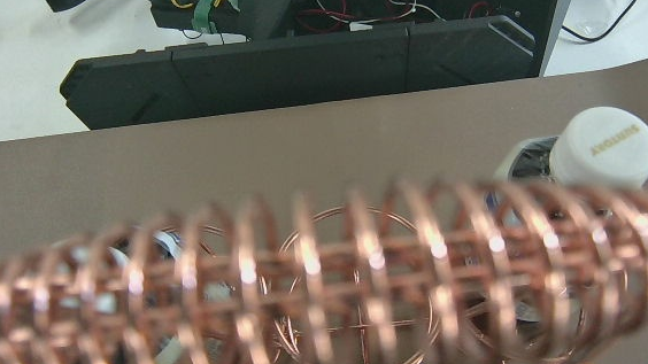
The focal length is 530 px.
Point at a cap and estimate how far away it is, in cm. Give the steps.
Position in the image: (607, 146)
Edge pixels: (602, 185), (607, 107)
Size in the image = sqrt((607 - 602)^2 + (185 - 107)^2) = 78 px
Actual size ≈ 2.6 cm
Distance from the camera = focal length * actual size / size in the image = 530 * 2.6 / 78 = 17.7 cm
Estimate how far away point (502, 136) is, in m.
0.421
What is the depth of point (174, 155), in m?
0.432
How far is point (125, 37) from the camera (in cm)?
62.3
